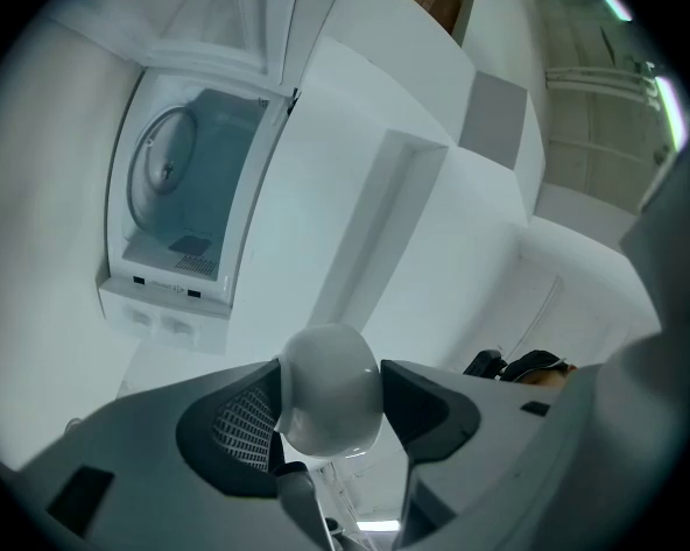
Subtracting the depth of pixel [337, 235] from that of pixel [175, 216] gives -30.1 centimeters.
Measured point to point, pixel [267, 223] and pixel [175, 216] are 25.3 centimeters apart.
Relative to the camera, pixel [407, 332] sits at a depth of 83.7 centimeters.
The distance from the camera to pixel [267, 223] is 48.7 centimeters.
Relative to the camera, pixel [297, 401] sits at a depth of 7.8 centimeters.
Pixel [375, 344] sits 75.8 centimeters from the camera.
